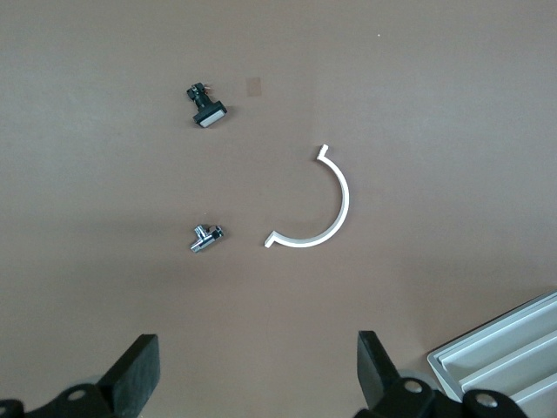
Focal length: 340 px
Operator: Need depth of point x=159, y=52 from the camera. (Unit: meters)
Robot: Around 0.535m.
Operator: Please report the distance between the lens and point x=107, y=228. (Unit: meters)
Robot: About 0.578m.
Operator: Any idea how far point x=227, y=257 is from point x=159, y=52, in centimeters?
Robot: Approximately 35.2cm.
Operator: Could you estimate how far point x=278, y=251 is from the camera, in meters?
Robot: Estimated at 0.586m.
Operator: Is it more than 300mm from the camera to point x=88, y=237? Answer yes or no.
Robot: yes
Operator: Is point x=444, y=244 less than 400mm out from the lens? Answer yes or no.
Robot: no
